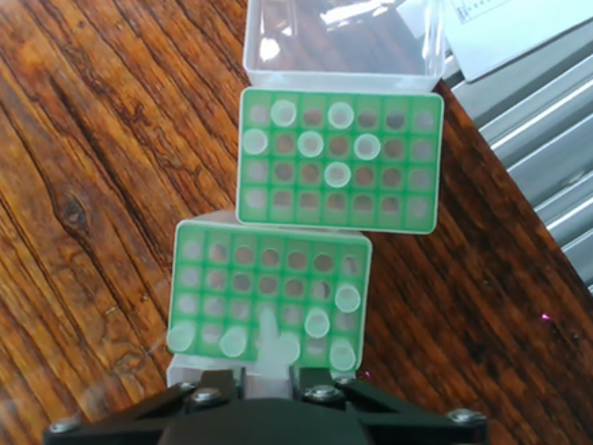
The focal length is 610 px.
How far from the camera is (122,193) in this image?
0.524 m

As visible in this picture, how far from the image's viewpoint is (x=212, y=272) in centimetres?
38.6

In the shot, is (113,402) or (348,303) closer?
(348,303)

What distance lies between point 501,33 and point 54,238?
1.352ft

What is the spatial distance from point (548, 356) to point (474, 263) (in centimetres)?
9.8

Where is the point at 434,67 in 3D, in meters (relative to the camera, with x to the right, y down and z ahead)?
(0.110, -0.123, 0.488)

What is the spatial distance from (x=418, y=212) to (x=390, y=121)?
0.192 ft

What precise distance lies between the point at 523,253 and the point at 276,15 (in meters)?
0.282

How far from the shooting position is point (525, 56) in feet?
1.643

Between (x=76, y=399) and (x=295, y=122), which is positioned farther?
(x=76, y=399)

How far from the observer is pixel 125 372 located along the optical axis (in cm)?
53.9

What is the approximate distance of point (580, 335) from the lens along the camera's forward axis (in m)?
0.519

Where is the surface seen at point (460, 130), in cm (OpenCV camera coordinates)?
(13.5, -7.5, 50.8)

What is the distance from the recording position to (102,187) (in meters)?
0.525

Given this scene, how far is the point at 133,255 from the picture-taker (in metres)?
0.529

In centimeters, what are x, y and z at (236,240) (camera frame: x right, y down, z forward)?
(-3.8, 1.2, 38.4)

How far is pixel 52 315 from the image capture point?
1.764 ft

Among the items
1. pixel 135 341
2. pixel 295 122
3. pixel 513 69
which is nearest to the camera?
pixel 295 122

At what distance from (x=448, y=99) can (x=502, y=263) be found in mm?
143

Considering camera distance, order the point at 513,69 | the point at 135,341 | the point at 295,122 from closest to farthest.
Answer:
the point at 295,122 < the point at 513,69 < the point at 135,341

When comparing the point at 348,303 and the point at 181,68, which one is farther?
the point at 181,68

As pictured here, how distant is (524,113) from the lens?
1.661ft

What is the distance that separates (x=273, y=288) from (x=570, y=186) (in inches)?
10.97
